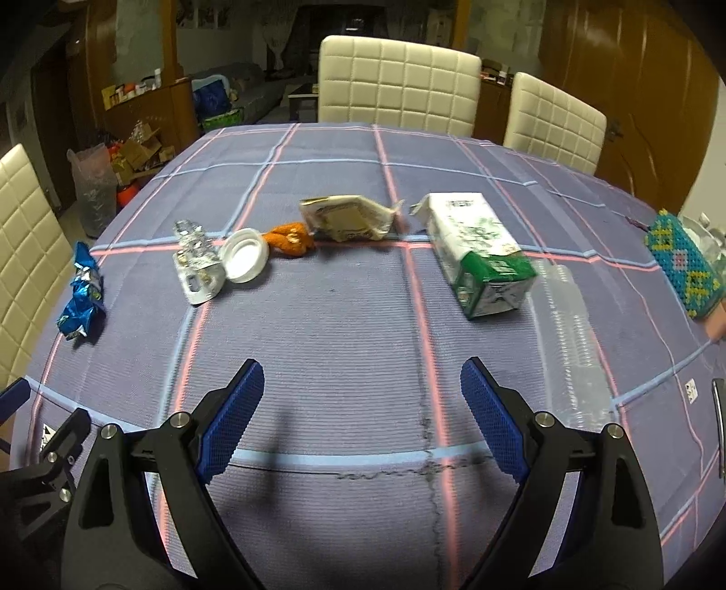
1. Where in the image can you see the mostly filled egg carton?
Not visible
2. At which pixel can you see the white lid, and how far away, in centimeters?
(x=245, y=257), 18.7 cm
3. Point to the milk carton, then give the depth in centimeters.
(x=480, y=255), 17.3 cm
